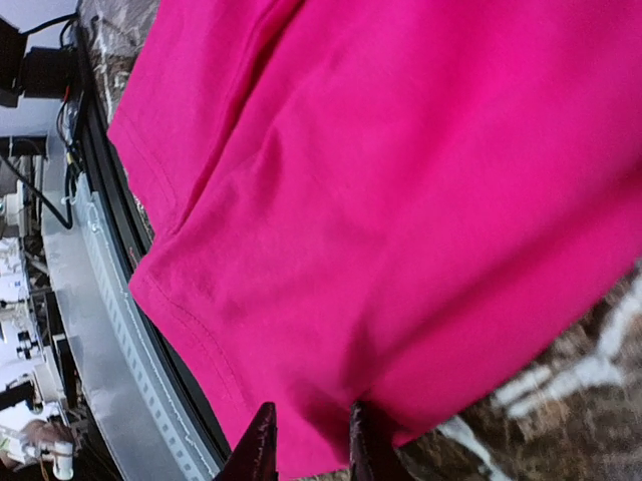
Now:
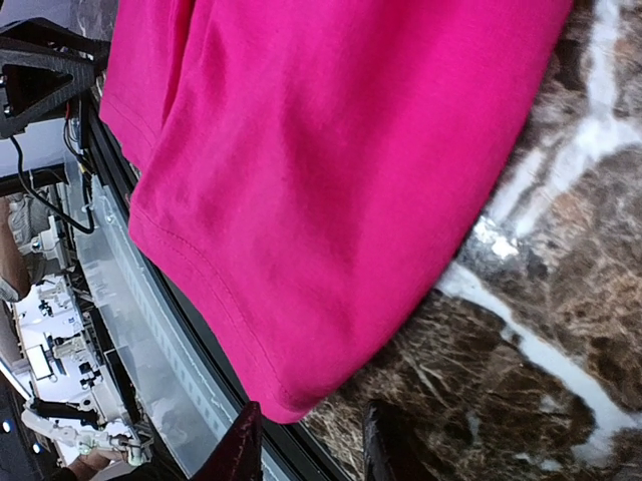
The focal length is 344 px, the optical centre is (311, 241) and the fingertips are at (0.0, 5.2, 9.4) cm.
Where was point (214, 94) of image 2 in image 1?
[260, 205]
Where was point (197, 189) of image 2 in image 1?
[226, 293]
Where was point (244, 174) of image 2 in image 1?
[282, 303]
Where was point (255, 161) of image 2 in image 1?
[298, 301]
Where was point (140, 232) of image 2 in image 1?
[144, 294]
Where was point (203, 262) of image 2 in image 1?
[209, 339]
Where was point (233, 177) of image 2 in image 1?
[270, 300]
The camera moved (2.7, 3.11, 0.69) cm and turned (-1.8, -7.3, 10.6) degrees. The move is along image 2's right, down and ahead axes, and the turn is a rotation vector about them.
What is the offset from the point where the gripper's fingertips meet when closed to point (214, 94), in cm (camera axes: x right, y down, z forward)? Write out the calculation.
Match in image 1: (260, 205)
Lens distortion: too large to triangulate
Depth ≈ 9.3 cm
Right of the camera ≈ -2.9 cm
Down from the camera ≈ -4.3 cm
Offset = (right, down, depth) - fingertips = (-2.9, -4.3, 9.3) - (0.0, 5.2, 9.4) = (-2.9, -9.5, -0.1) cm
Is that point where the fingertips would close? no
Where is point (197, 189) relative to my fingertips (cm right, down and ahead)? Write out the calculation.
Match in image 1: (226, 293)
Lens distortion: small
With the camera's turn undone = (226, 293) rotated by (1.8, 7.3, -10.6) degrees = (281, 291)
Parallax in y = 291 - 189 = 102 px
Pixels from centre = 291 - 241 = 50 px
Depth = (focal length × move down - pixels from centre × move ahead) / parallax = (344 × 3.11 - 50 × 0.69) / 102 = (1069.84 - 34.5) / 102 = 1035.34 / 102 = 10.2 cm
Right of the camera ≈ -3.6 cm
Down from the camera ≈ -1.6 cm
Offset = (right, down, depth) - fingertips = (-3.6, -1.6, 10.2) - (0.0, 5.2, 9.4) = (-3.6, -6.8, 0.8) cm
Is that point where the fingertips would close? no
